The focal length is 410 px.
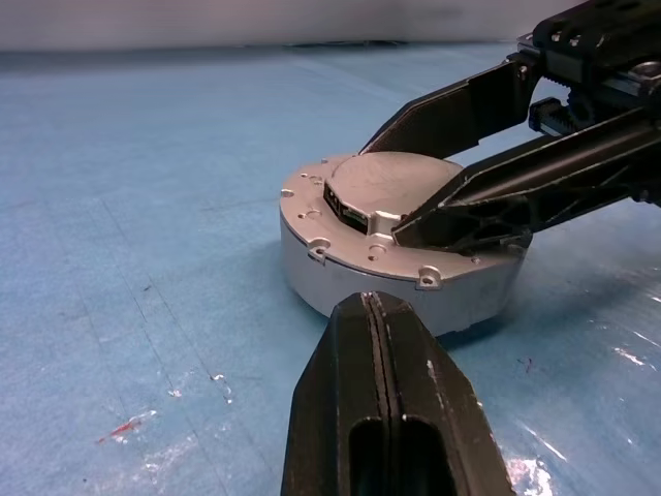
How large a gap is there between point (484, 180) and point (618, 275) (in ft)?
0.425

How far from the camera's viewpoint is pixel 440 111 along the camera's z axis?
164 millimetres

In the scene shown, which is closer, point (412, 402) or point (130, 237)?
point (412, 402)

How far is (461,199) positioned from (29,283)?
0.535ft

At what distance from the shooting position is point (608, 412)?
13.3 cm

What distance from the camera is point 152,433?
0.376ft

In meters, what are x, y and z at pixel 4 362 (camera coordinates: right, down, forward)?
(-0.105, 0.035, 0.128)

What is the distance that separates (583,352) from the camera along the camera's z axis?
15.3cm

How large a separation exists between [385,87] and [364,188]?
0.345m

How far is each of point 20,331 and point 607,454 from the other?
0.195 metres

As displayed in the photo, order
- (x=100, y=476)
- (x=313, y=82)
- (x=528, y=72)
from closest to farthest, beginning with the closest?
(x=100, y=476)
(x=528, y=72)
(x=313, y=82)

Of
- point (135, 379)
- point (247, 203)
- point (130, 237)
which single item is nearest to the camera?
point (135, 379)

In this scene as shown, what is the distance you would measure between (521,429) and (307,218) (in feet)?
0.313

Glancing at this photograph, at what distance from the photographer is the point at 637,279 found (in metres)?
0.195

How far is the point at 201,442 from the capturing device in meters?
0.114

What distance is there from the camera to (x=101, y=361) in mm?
132

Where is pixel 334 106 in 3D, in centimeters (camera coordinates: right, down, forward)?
(0.3, -13.4, 37.3)

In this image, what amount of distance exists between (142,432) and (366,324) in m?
0.079

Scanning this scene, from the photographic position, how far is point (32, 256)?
0.559 feet

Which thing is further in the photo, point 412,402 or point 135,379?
point 135,379

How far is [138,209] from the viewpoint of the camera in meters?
0.207

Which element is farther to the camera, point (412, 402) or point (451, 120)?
point (451, 120)

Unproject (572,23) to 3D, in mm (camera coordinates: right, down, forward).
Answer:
(87, -83, 144)
